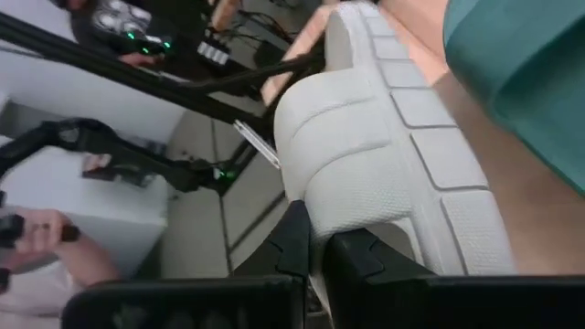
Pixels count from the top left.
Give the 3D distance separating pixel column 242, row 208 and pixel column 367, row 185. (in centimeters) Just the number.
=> 256.9
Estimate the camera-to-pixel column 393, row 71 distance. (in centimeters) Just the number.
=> 11.7
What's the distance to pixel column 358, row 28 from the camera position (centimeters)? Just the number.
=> 13.4
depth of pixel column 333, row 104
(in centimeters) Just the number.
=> 10.8
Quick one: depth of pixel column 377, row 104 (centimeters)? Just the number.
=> 10.6
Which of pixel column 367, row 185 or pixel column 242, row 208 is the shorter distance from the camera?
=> pixel column 367, row 185
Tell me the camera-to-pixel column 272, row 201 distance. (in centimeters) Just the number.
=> 226.1
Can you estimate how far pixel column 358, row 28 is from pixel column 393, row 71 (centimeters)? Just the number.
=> 3.1
